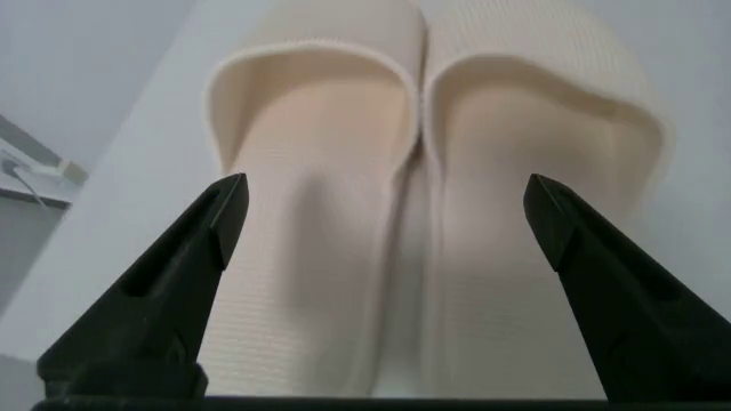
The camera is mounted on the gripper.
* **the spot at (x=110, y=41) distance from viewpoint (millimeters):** 459
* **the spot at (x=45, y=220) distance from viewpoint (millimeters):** 1206
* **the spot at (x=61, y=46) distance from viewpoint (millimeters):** 490
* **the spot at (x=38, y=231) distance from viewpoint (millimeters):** 1195
